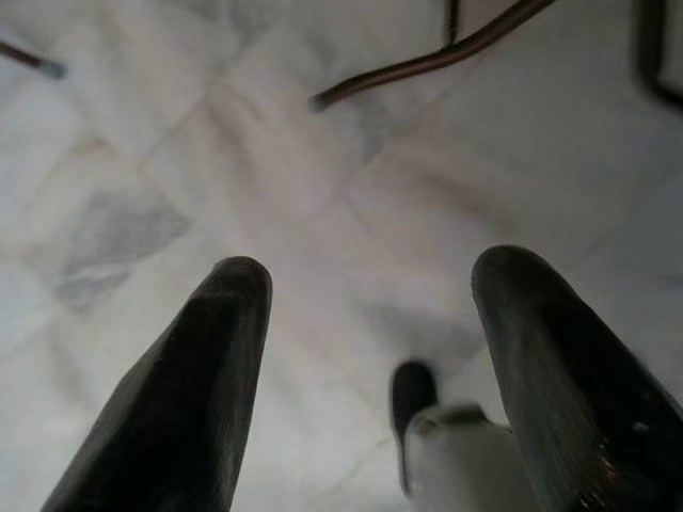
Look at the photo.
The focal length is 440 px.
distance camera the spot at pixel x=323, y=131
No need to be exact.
67 centimeters

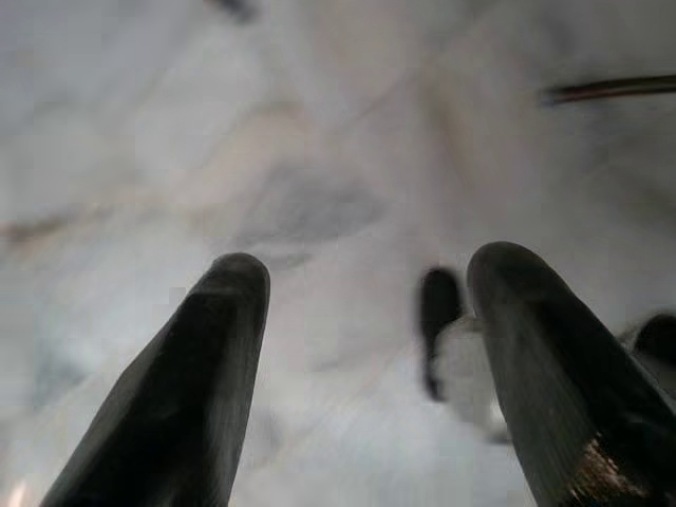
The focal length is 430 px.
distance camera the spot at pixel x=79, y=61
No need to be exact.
85 centimeters

